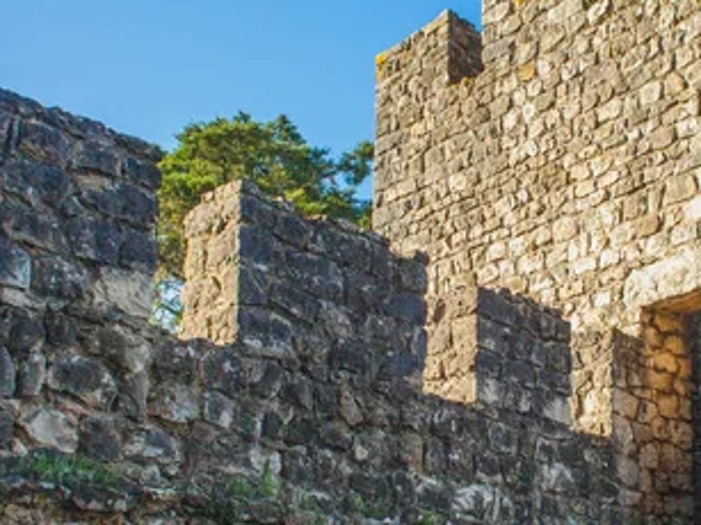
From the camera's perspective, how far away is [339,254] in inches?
294

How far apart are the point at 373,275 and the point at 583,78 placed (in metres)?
3.77

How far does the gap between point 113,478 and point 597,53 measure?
6537mm

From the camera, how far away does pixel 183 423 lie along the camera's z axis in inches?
250

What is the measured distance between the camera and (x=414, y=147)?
12.4 metres

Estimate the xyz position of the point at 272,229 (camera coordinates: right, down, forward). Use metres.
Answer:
(-0.39, -0.17, 7.16)

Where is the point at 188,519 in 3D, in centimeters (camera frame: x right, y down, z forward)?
(-57, 91, 513)

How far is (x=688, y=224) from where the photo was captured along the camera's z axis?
30.9ft

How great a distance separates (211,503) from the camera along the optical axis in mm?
5189

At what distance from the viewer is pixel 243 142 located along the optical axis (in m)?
20.7

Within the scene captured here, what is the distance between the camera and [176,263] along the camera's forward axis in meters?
18.4

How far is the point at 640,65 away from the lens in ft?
33.3

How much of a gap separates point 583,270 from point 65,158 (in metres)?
5.13

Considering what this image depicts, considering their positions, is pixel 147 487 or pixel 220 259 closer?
pixel 147 487

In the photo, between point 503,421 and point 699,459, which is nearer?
point 503,421

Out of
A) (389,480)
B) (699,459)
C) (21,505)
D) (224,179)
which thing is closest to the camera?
(21,505)

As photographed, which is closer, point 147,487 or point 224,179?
point 147,487

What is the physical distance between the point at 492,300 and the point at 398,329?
1021mm

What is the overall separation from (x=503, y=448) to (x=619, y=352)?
1.65m

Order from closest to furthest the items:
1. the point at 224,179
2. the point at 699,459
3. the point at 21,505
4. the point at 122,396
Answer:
1. the point at 21,505
2. the point at 122,396
3. the point at 699,459
4. the point at 224,179

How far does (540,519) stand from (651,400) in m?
1.69

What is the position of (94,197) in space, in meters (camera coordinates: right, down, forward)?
(-1.08, -0.28, 6.13)

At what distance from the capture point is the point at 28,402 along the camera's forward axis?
18.6 feet
